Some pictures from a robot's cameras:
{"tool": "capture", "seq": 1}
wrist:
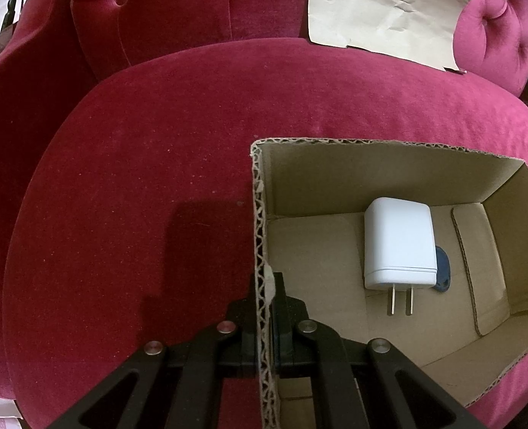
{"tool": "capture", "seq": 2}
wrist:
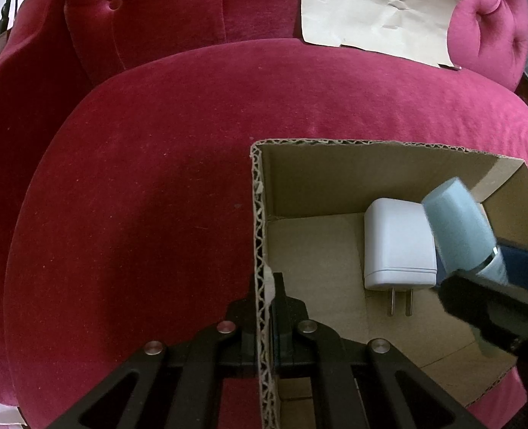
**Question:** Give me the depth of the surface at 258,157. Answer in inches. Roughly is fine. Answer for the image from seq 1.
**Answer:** roughly 3 in

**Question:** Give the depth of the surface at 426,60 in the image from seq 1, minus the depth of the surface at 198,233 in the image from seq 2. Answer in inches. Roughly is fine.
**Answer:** 4 in

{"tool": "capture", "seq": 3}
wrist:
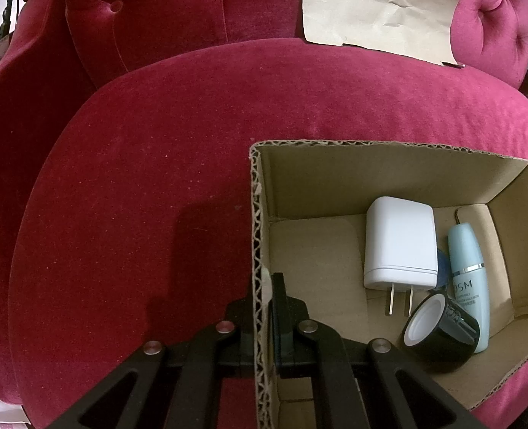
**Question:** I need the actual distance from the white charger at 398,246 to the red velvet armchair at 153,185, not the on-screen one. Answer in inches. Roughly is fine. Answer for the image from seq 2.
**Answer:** roughly 7 in

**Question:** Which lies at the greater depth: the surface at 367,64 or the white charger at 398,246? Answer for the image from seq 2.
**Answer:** the surface at 367,64

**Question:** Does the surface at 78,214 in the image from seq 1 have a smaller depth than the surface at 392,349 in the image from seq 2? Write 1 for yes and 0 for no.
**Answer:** 0

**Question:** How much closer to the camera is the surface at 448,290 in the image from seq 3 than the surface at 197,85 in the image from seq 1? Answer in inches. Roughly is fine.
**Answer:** 4 in

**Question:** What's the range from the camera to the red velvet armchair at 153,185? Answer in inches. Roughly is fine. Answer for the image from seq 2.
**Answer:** roughly 6 in

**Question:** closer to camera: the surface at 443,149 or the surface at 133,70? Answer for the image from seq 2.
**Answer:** the surface at 443,149

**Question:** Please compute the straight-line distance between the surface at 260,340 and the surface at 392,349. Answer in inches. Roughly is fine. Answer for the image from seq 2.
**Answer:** roughly 2 in

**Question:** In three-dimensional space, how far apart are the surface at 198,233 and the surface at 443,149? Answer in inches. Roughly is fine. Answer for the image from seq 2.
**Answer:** roughly 6 in

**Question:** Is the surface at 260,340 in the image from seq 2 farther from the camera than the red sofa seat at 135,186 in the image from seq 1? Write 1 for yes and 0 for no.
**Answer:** 0

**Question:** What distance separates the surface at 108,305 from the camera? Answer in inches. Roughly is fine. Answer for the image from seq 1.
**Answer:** roughly 5 in

